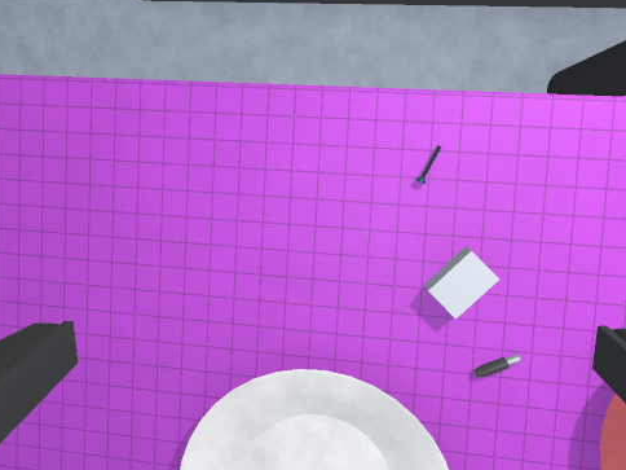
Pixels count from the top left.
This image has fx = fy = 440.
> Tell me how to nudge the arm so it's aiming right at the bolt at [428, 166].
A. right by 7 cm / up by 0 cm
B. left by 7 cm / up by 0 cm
A
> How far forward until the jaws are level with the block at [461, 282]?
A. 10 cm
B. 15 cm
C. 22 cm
C
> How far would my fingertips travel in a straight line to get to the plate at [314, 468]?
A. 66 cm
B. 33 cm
B
